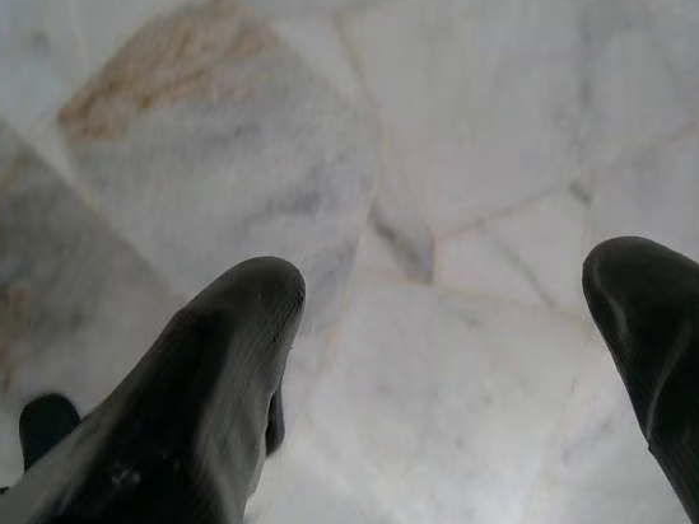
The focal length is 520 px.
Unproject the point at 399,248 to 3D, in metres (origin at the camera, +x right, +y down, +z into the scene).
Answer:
(0.064, -0.017, 0.668)

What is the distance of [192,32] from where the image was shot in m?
0.657

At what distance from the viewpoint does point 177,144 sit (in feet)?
2.154

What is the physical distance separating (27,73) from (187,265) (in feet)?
1.027

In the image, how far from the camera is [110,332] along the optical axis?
2.144ft

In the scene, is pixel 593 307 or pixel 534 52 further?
pixel 534 52

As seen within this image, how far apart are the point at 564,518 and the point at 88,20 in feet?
2.900

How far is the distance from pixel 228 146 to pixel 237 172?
3.4 centimetres

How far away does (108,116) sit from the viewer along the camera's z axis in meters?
0.653

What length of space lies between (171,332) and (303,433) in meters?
0.624

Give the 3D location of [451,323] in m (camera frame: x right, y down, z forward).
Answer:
(0.132, 0.080, 0.672)

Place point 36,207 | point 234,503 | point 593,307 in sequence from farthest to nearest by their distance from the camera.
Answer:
point 36,207 → point 593,307 → point 234,503

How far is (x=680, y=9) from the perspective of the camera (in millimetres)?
730

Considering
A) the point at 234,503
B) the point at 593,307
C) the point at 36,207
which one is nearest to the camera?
the point at 234,503

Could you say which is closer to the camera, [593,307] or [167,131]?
[593,307]

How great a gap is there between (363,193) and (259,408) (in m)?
0.595

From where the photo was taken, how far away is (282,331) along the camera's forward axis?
90 millimetres

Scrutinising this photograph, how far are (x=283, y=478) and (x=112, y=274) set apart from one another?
1.093 feet

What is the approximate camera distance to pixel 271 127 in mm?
661

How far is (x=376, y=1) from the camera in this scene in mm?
666

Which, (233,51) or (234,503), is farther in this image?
(233,51)

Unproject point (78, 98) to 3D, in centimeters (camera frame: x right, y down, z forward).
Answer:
(-34.1, -20.6, 65.1)

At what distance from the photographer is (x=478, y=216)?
2.211ft
